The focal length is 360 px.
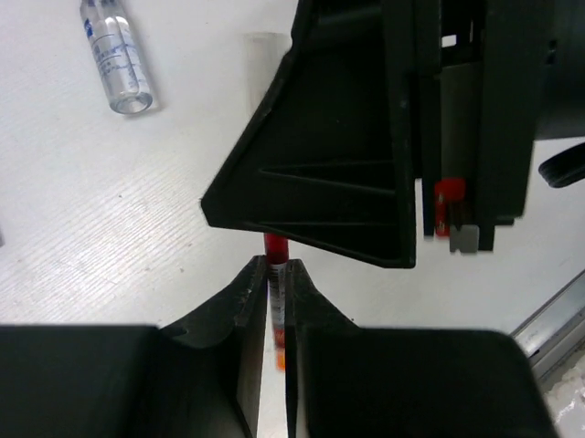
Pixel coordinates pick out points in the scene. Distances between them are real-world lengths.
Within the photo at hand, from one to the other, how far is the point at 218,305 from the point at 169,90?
9.70 inches

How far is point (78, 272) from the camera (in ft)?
0.862

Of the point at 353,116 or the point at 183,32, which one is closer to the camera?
the point at 353,116

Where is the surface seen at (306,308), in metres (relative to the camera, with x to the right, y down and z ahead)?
(0.005, 0.022, 0.093)

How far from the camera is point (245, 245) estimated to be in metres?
0.276

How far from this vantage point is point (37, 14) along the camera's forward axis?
28.7 centimetres

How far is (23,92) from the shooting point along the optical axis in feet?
0.909

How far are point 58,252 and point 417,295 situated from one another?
0.905 feet

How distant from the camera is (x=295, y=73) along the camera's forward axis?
0.304ft

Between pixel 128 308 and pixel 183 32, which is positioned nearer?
pixel 128 308

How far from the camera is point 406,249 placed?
102 mm

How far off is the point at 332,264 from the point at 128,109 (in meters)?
0.198

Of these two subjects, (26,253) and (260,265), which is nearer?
(260,265)

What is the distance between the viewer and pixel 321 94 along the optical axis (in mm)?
95

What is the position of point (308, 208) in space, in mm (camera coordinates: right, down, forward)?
(6, -5, 119)

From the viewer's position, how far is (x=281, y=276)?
0.148 m

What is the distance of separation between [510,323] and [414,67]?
0.284 meters

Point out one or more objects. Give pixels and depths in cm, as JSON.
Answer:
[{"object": "thin red pen", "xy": [275, 249], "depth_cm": 14.5}]
